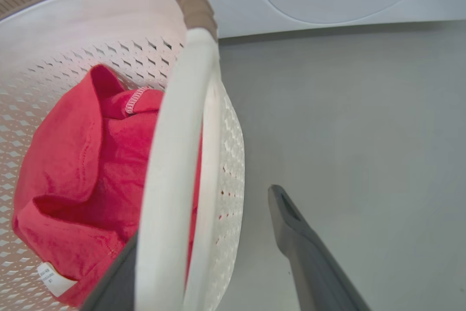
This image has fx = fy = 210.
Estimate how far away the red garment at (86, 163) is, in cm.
16.2
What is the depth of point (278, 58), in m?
0.21
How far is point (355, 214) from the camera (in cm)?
17.5
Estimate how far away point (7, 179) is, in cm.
21.3
